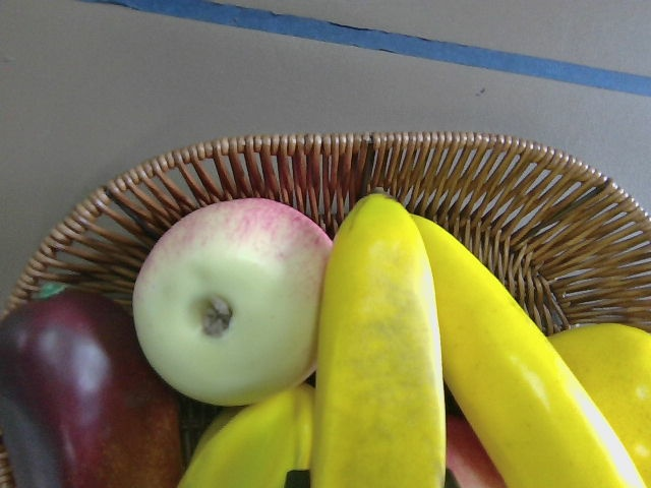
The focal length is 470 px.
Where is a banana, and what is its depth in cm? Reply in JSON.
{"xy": [545, 436], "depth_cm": 14.3}
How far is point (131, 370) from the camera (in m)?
0.169
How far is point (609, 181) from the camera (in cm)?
20.5
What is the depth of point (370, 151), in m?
0.197
